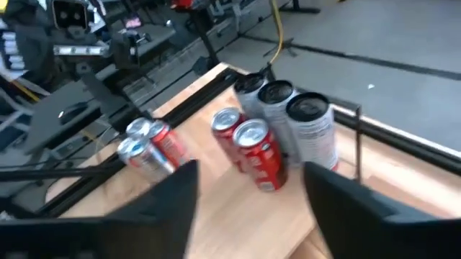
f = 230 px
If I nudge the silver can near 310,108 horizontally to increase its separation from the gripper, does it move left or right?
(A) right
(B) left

A

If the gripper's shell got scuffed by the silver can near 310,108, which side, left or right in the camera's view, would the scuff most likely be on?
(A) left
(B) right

B

